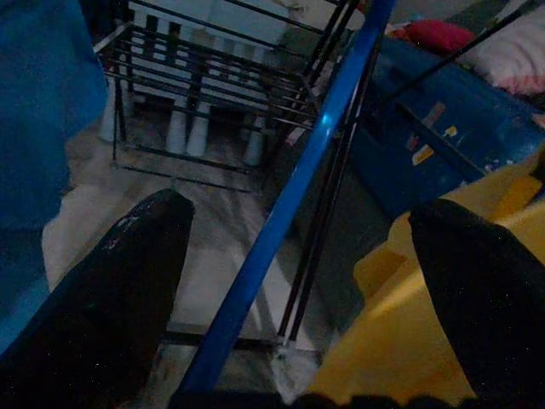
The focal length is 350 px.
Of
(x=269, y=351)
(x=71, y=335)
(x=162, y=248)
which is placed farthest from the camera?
(x=269, y=351)

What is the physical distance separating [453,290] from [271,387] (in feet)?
2.582

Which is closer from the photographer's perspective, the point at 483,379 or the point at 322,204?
the point at 483,379

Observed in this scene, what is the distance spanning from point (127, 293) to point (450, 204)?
3.38 inches

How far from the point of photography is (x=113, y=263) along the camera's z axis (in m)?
0.066

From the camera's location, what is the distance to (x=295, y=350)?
84.8cm

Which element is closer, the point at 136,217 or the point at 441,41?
the point at 136,217

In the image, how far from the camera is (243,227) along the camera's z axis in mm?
1104

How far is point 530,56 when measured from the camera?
691 mm

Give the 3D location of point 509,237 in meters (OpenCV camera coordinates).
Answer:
(0.053, 0.008, 0.077)

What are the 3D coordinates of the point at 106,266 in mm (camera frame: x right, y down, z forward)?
(-31, 12, 65)

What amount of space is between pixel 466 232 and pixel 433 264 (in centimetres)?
1.6

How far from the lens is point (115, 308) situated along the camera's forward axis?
0.199ft

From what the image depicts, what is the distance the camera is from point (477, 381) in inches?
3.00

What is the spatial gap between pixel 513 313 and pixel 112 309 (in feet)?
0.239

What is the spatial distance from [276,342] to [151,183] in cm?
64.4

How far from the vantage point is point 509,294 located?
0.214 feet

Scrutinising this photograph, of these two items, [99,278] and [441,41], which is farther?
[441,41]

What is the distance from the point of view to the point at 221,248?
3.307ft

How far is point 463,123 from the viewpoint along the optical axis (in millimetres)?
555

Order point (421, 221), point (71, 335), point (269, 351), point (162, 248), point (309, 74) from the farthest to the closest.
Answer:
point (309, 74) > point (269, 351) > point (421, 221) > point (162, 248) > point (71, 335)

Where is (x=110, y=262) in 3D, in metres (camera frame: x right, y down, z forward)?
(-0.031, 0.012, 0.066)

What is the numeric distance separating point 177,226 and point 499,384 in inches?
3.11
